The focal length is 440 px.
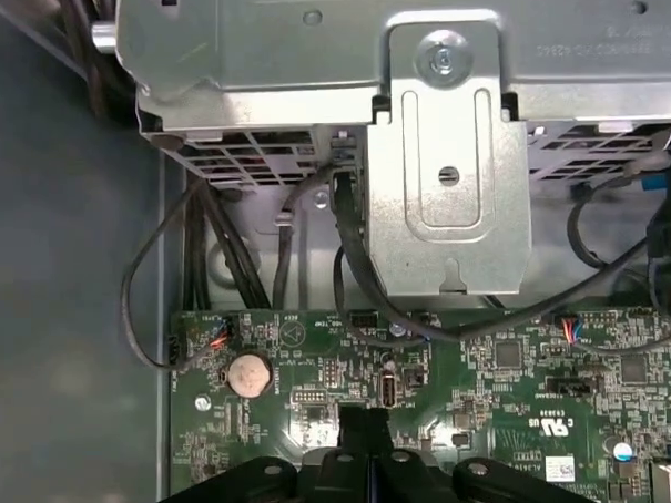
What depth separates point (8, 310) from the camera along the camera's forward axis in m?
0.110

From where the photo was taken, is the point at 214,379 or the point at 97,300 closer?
the point at 97,300

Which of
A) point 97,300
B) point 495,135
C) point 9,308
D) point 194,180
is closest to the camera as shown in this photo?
point 9,308

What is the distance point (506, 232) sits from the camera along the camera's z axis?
131 millimetres

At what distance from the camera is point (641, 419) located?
0.204 m

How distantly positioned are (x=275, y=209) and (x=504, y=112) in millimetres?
129

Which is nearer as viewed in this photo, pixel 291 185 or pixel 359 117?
pixel 359 117

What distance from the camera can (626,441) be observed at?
0.203 m

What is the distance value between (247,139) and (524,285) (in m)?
0.155

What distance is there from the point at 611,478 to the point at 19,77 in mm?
275

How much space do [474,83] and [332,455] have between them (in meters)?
0.115

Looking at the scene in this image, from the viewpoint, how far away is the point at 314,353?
0.691ft

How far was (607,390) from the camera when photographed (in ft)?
0.673

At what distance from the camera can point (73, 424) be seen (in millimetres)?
141

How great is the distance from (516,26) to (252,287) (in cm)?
15.9

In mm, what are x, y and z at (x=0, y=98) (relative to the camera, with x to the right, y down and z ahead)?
(-84, -39, 109)

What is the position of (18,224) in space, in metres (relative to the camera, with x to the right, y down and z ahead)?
(-0.084, -0.007, 0.115)

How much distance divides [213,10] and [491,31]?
0.086 m

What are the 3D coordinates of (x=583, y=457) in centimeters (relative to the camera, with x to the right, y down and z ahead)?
(11.5, 9.6, 20.4)

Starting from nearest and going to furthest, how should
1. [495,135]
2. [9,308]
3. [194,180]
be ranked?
[9,308] < [495,135] < [194,180]

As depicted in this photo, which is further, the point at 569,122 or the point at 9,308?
the point at 569,122

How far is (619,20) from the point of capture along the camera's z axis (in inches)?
5.26

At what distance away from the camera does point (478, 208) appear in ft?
0.431
